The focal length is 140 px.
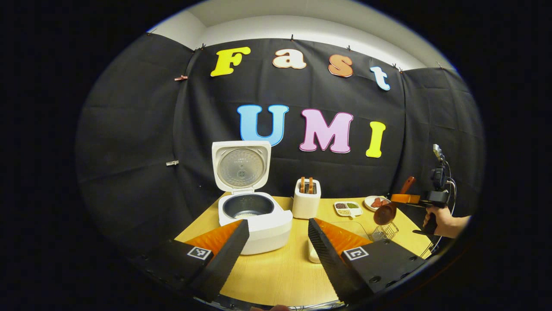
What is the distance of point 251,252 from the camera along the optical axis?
356mm

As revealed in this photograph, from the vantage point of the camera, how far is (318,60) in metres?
0.722

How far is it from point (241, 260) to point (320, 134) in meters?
0.870

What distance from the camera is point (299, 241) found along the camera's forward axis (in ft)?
1.520

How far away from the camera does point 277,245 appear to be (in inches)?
15.21

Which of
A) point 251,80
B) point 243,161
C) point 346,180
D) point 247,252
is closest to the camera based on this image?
point 247,252

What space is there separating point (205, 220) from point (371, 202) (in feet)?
3.333

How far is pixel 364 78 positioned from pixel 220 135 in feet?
3.827

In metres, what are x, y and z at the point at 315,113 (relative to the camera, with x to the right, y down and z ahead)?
(0.245, -0.336, 0.825)

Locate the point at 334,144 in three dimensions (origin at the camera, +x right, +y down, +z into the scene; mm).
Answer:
(381, -113, 851)

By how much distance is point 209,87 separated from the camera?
31.45 inches

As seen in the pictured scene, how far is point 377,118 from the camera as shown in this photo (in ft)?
2.535

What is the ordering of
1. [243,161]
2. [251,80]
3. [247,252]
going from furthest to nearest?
[251,80], [243,161], [247,252]

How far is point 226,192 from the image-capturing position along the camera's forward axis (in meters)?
0.911

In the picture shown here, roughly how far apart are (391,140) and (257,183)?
1045 mm

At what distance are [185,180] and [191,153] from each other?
247mm

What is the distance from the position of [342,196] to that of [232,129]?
0.965m

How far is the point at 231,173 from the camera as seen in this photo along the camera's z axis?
0.566 meters

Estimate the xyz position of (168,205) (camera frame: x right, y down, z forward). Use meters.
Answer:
(-0.797, 0.389, 0.728)

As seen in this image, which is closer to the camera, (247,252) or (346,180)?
(247,252)

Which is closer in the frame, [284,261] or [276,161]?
[284,261]

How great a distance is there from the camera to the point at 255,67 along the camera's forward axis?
765 millimetres

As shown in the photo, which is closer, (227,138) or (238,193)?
(238,193)
